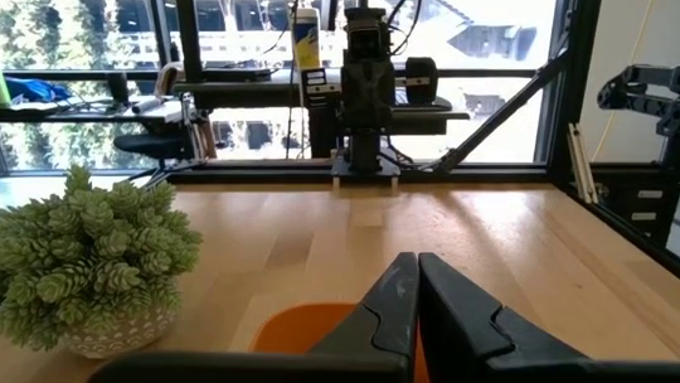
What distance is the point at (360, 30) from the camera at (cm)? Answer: 57.4cm.
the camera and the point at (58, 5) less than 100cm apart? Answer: No.
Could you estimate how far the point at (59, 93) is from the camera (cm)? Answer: 248.3cm.
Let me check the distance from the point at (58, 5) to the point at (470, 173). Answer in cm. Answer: 308.5cm.
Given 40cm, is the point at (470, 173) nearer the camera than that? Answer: No.
